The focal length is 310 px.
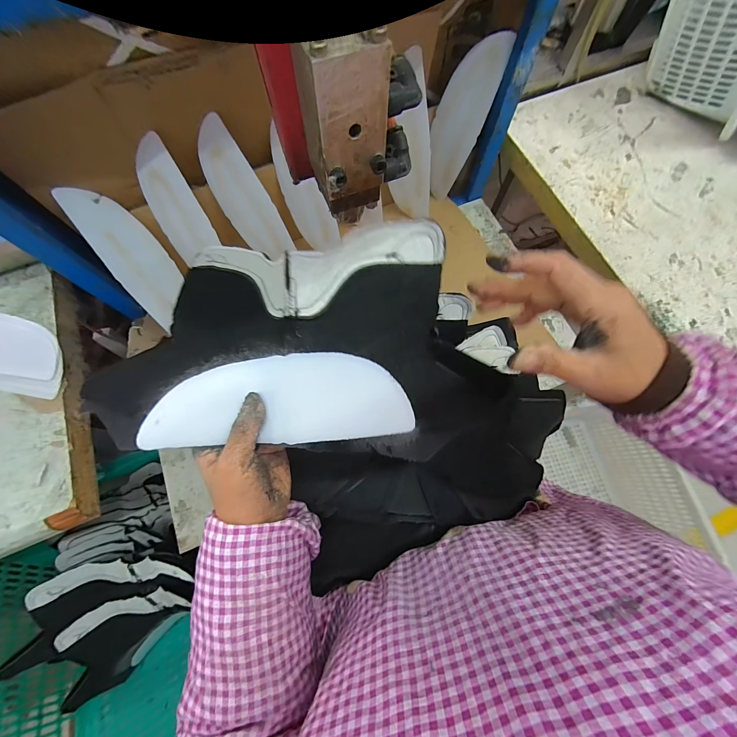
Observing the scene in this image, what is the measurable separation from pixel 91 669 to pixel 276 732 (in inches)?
22.61

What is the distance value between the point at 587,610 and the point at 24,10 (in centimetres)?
54.8

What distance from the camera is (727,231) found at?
19.04 inches

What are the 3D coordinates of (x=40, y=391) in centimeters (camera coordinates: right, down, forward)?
(-43.7, 3.1, 41.8)

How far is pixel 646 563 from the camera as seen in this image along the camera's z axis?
0.694 ft

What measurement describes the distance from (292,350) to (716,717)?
0.298 meters

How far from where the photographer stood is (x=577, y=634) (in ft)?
0.584

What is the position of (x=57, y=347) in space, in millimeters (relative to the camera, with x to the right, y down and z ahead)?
(-439, -29, 443)

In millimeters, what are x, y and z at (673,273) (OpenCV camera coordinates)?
(446, -139, 458)

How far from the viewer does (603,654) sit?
0.163 metres

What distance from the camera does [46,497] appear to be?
38.3 cm

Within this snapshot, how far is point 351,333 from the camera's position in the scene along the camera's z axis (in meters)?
0.276

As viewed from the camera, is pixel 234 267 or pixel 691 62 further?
pixel 691 62

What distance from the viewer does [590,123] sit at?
0.554 m

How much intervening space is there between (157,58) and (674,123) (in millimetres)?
797

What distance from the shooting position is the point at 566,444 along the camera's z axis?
109.6cm

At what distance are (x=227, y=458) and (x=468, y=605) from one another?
20.9 centimetres

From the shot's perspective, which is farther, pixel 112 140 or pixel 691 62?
pixel 691 62

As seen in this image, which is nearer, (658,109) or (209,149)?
(209,149)

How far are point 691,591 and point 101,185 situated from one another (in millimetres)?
660

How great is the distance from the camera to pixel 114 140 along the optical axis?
0.362m

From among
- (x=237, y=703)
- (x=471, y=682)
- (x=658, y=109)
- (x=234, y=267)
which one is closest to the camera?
(x=471, y=682)

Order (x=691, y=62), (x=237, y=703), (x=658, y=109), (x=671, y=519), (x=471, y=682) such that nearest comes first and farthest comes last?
(x=471, y=682), (x=237, y=703), (x=691, y=62), (x=658, y=109), (x=671, y=519)
